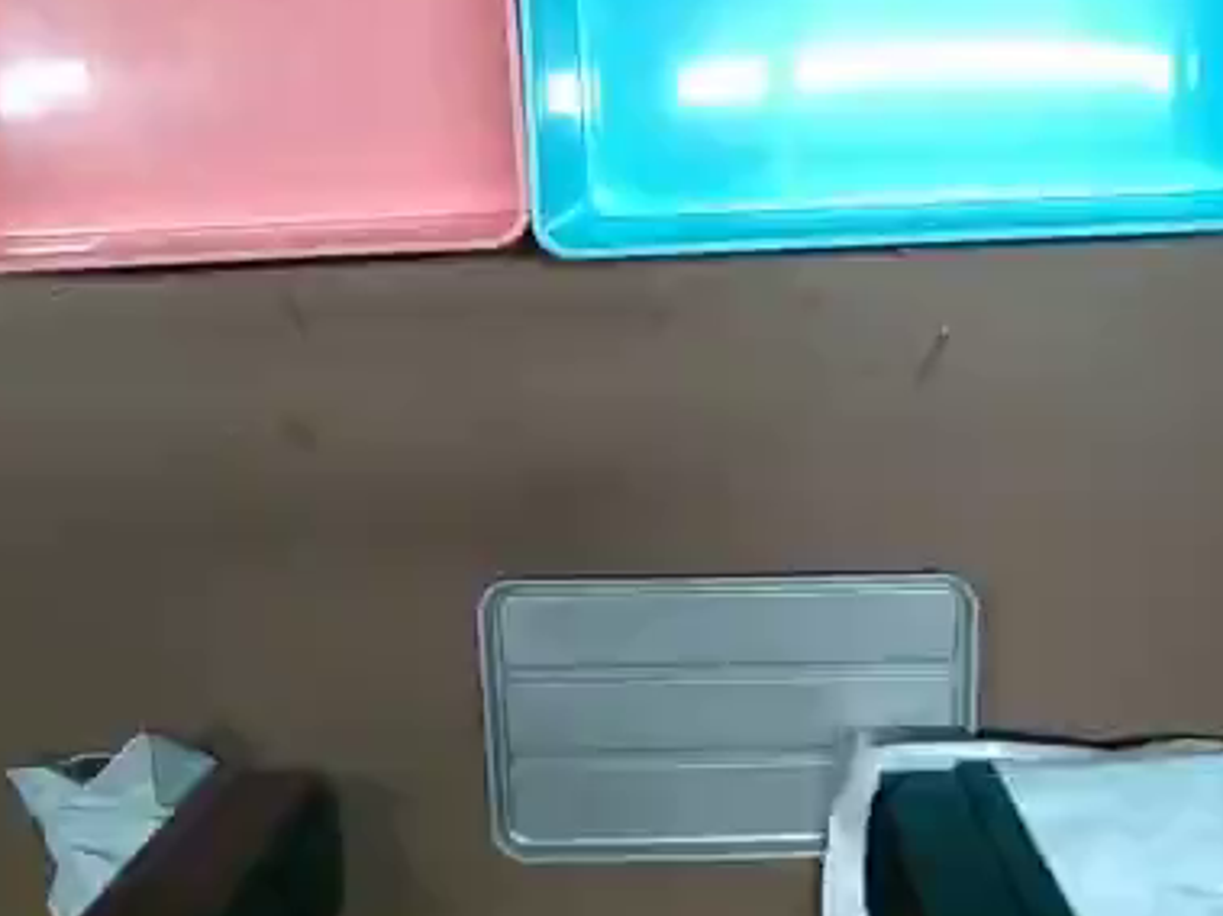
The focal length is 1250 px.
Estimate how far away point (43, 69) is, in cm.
56.4
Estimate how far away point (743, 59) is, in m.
0.55
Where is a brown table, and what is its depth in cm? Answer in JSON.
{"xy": [614, 424], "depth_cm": 58.5}
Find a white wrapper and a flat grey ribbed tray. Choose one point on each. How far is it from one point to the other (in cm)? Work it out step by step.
White wrapper: at (1143, 859), depth ≈ 60.0 cm
Flat grey ribbed tray: at (727, 698), depth ≈ 60.6 cm
Offset across the image ≈ 21.6 cm
Depth offset = 60.6 - 60.0 = 0.6 cm
Straight-line distance = sqrt(offset across the image^2 + depth offset^2) = sqrt(21.6^2 + 0.6^2) = 21.6 cm
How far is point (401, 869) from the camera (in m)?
0.63
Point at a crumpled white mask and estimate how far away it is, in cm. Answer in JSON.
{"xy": [104, 807], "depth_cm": 61.1}
